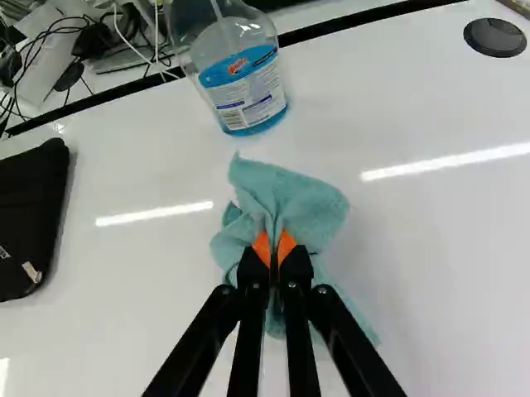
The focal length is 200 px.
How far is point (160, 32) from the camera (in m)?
0.385
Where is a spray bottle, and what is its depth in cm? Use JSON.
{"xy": [248, 95], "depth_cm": 24.4}
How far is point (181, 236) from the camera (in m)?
0.282
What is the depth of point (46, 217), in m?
0.307
